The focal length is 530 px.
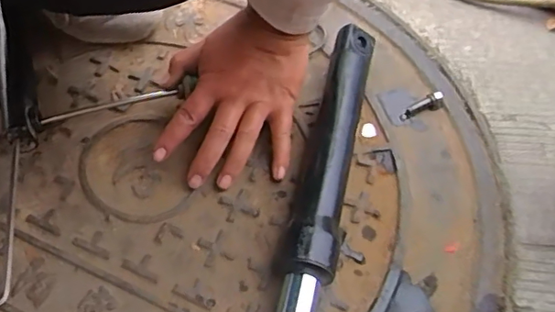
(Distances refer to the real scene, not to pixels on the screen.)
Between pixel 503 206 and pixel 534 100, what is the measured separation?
0.122 m

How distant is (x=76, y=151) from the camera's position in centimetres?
45.4

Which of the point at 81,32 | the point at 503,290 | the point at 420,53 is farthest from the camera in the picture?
the point at 420,53

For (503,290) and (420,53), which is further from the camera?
(420,53)

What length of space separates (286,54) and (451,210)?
192 millimetres

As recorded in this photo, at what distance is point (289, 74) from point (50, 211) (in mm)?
234

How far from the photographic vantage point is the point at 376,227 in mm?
464

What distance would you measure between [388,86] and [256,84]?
0.502 feet

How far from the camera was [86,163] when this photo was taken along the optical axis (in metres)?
0.449

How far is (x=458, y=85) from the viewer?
0.568 m

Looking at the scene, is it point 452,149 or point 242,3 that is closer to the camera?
point 452,149

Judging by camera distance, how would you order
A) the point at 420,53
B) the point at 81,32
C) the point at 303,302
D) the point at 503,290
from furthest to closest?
the point at 420,53, the point at 81,32, the point at 503,290, the point at 303,302

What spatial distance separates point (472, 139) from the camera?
1.751 feet

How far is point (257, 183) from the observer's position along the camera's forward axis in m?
0.471

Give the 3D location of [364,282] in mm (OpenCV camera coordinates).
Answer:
(65, 101, 434)

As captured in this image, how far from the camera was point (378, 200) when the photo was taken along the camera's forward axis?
0.479 meters

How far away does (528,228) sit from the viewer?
481mm

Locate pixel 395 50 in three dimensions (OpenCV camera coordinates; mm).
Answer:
(110, -102, 585)

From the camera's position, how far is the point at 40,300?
1.220 feet

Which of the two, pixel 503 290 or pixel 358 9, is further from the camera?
pixel 358 9

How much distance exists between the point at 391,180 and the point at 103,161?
25.4cm

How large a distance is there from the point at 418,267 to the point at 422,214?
0.051 m

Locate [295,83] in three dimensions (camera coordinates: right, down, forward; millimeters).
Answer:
(11, -59, 476)
